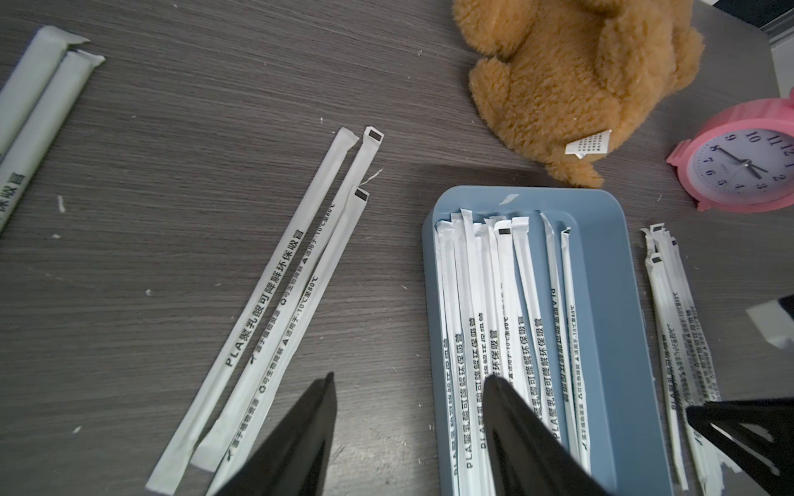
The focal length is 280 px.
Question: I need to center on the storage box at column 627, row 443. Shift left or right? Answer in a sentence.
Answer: The lateral correction needed for the storage box at column 627, row 443 is to the right.

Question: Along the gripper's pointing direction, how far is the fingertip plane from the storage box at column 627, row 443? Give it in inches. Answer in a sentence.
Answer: In the pointing direction, the distance still to close between the jaws and the storage box at column 627, row 443 is 2.8in.

